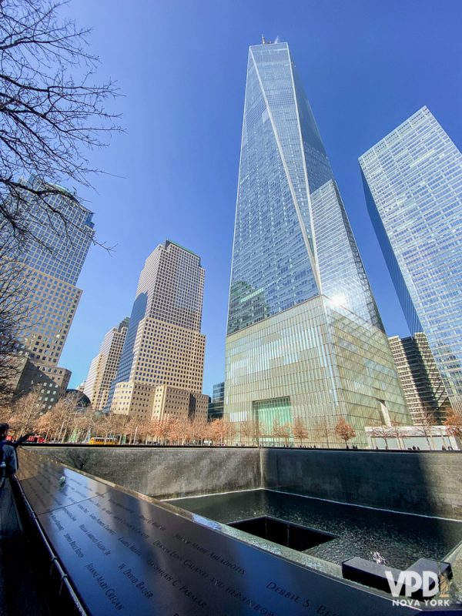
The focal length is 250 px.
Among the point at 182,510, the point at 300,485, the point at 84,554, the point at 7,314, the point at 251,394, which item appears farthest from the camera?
the point at 251,394

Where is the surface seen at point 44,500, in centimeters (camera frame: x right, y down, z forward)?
(-381, 392, 519)

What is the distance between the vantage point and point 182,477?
922 inches

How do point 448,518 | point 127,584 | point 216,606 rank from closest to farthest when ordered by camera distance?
point 216,606 → point 127,584 → point 448,518

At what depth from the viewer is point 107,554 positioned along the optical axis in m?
2.94

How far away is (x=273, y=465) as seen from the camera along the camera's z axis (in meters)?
31.3

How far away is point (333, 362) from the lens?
2143 inches

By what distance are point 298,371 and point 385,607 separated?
60.4 meters

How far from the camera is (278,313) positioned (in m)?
70.4

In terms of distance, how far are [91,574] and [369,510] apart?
90.0 feet

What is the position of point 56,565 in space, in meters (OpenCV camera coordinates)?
(-1.75, 2.58, 2.55)

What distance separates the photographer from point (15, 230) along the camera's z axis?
470cm

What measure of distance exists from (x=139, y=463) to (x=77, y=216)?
21.9m

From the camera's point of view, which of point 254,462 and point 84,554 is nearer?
point 84,554

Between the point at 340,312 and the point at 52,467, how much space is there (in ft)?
217

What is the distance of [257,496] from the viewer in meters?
26.8

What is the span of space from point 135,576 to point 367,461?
27.6 m

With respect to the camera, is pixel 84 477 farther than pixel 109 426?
No

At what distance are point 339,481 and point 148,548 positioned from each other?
28.3 m

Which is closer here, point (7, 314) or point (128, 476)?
point (7, 314)

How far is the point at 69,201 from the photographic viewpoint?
15.9 ft

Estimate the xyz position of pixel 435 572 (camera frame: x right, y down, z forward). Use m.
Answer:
(2.22, 2.87, 2.76)

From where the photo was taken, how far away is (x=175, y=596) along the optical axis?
6.89 ft
